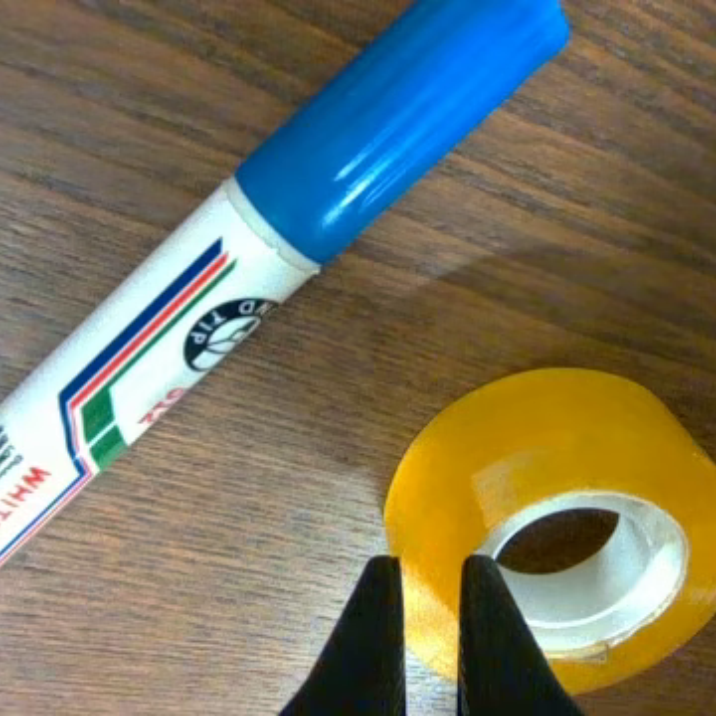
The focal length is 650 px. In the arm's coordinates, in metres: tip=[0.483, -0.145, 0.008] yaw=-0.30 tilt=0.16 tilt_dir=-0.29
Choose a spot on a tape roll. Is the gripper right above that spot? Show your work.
Tape roll: at (559, 440)
Where the gripper would land: (432, 588)
Gap right in the image: about 0.019 m
Gap up in the image: about 0.023 m
Image right, in the arm's axes = (cos(yaw), sin(yaw)) = (cos(-0.30), sin(-0.30)) = (0.955, -0.296)
Image up, in the arm's axes = (-sin(yaw), cos(yaw)) = (0.296, 0.955)
Move = gap right * image right + gap up * image up = 0.019 * (0.955, -0.296) + 0.023 * (0.296, 0.955) = (0.025, 0.016) m
Target = tip + move = (0.483, -0.145) + (0.025, 0.016) = (0.508, -0.129) m
Length of the move = sqrt(0.025^2 + 0.016^2) = 0.030 m
Lined up (within 0.02 m)? 0.030 >= 0.02, so no
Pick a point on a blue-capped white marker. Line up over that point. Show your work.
Blue-capped white marker: at (462, 48)
Where the gripper would land: (432, 588)
Gap right in the image: about 0.004 m
Gap up in the image: about 0.072 m
Image right, in the arm's axes = (cos(yaw), sin(yaw)) = (cos(-0.30), sin(-0.30)) = (0.955, -0.296)
Image up, in the arm's axes = (-sin(yaw), cos(yaw)) = (0.296, 0.955)
Move = gap right * image right + gap up * image up = 0.004 * (0.955, -0.296) + 0.072 * (0.296, 0.955) = (0.025, 0.068) m
Target = tip + move = (0.483, -0.145) + (0.025, 0.068) = (0.508, -0.077) m
Length of the move = sqrt(0.025^2 + 0.068^2) = 0.072 m
Lined up before the move (within 0.02 m)? 0.072 >= 0.02, so no
